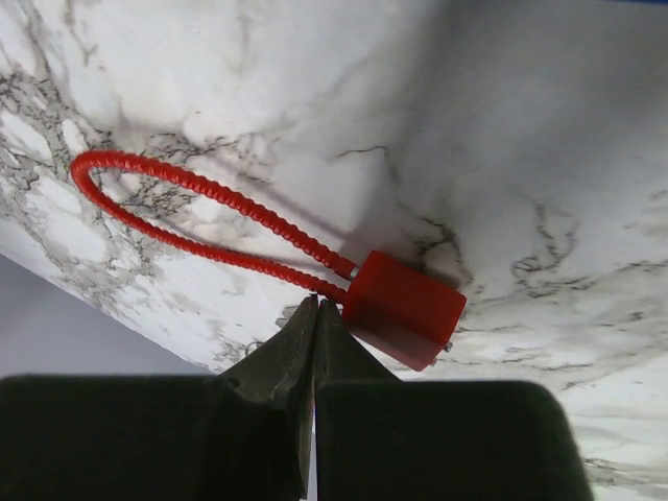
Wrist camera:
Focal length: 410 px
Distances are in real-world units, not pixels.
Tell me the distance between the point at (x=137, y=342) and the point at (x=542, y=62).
About 49.2 centimetres.
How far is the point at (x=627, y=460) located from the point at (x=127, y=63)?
~23.4 centimetres
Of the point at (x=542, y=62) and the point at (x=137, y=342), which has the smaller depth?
Closer: the point at (x=542, y=62)
